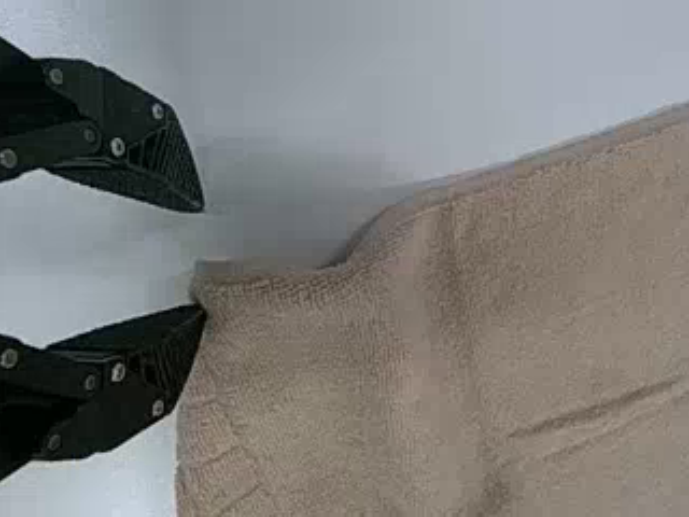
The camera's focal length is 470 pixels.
What is the true 3D distance from point 272,360 to point 616,201 (centimetres)? A rough figure will do. Reply in plain English.

The distance of point 272,360 from point 616,201 is about 19 cm.

What is the true 3D distance from point 72,233 to point 352,235 (centimetres)? A rough figure will do. Reply in plain English.

The distance of point 72,233 from point 352,235 is about 12 cm.

What is the true 3D distance from point 233,337 to point 537,427 (centimetres)? A rough figure will do. Reply in plain English.

The distance of point 233,337 from point 537,427 is about 18 cm.

